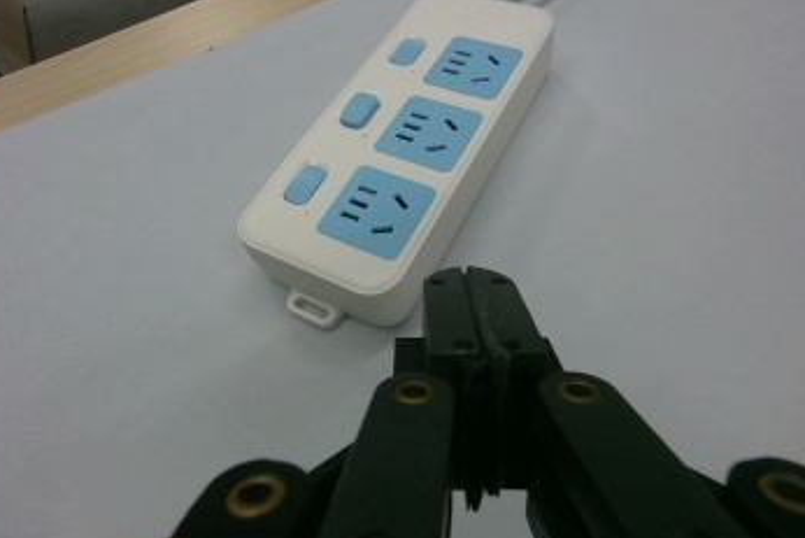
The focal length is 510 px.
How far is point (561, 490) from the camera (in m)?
0.07
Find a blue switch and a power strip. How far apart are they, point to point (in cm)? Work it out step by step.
Blue switch: at (312, 175), depth ≈ 19.8 cm
Power strip: at (352, 217), depth ≈ 18.7 cm
Offset in the image plane ≈ 2.5 cm
Depth offset = 19.8 - 18.7 = 1.1 cm
Distance = √(offset in the image plane² + depth offset²) = √(2.5² + 1.1²) = 2.7 cm
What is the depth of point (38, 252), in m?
0.23
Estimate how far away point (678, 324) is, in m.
0.18
